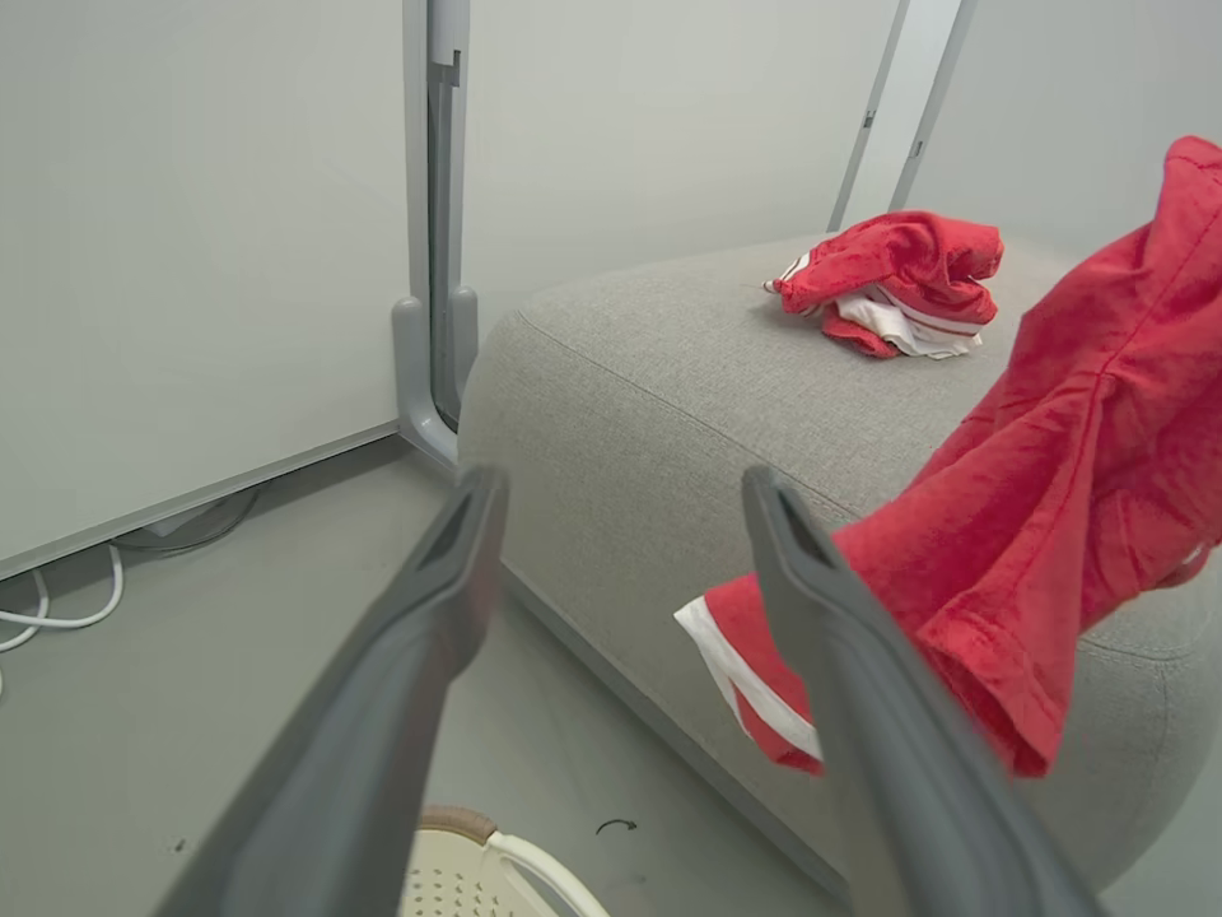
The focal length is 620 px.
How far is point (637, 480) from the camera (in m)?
0.415
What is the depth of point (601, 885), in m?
0.460
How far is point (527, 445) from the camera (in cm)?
48.5
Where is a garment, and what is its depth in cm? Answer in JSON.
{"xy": [892, 275], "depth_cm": 44.2}
